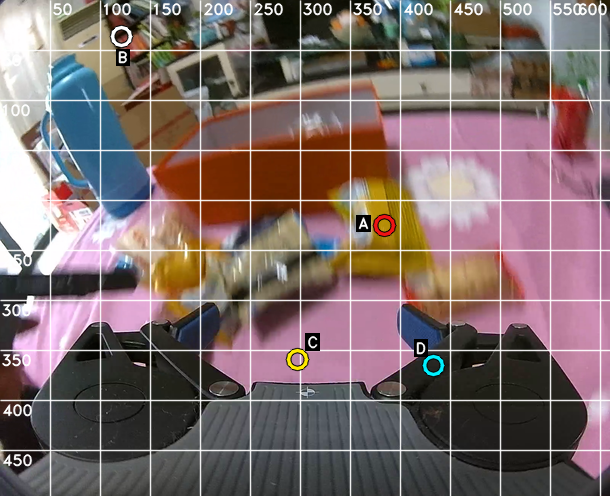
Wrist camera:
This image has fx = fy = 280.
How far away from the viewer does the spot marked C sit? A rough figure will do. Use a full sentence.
The spot marked C is at a depth of 210 millimetres.
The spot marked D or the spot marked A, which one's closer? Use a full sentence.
Between the spot marked A and the spot marked D, the lens is nearest to the spot marked D.
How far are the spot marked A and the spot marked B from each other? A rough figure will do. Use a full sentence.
Going straight from the spot marked A to the spot marked B covers 2660 millimetres.
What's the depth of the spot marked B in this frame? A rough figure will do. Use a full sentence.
The spot marked B sits 1499 millimetres from the camera.
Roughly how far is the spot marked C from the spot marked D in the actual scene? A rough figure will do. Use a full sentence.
The distance of the spot marked C from the spot marked D is about 163 millimetres.
